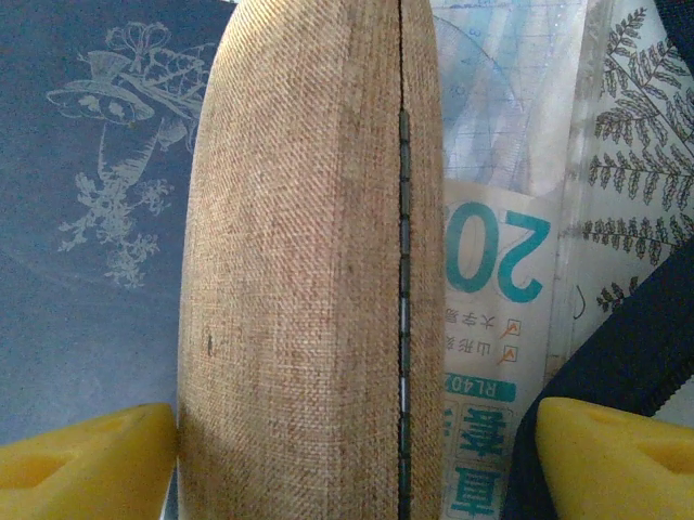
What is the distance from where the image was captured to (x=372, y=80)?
0.077 m

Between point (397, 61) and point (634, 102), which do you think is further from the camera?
point (634, 102)

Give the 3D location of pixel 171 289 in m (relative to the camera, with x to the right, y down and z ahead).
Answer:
(-0.049, 0.008, 0.116)

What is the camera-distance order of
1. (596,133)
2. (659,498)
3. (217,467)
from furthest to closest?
(596,133) → (217,467) → (659,498)

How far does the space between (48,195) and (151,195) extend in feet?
0.093

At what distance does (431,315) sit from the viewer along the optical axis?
8.4 centimetres

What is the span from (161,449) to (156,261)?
0.169 feet

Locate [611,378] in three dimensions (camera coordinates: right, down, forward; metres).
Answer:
(0.063, 0.029, 0.102)

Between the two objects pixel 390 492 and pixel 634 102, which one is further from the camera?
pixel 634 102

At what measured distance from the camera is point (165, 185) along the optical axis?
0.394 feet

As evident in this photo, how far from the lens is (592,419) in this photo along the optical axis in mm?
78

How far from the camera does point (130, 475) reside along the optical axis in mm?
75

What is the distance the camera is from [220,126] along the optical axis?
84 millimetres

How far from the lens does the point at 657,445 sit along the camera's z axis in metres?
0.070

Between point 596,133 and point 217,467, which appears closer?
point 217,467

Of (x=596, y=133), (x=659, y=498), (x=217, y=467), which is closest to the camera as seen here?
(x=659, y=498)

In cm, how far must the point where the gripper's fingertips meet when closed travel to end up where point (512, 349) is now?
5.1

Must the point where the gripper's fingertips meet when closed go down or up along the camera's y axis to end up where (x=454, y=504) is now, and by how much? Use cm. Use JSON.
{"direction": "down", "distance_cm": 2.8}

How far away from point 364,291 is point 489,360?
0.059 metres

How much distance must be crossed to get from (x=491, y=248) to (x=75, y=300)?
0.382ft

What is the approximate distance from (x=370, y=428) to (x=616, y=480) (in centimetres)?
4.0

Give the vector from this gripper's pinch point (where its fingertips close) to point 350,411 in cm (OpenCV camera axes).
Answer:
(-0.1, -1.0, -2.2)

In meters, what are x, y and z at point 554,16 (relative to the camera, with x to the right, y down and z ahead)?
(0.067, -0.080, 0.137)

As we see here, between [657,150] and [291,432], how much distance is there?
0.442 ft

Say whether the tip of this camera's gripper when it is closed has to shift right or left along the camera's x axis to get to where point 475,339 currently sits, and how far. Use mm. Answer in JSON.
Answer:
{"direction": "right", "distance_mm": 33}

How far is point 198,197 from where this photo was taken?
8.8cm

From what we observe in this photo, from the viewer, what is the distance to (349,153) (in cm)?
7.4
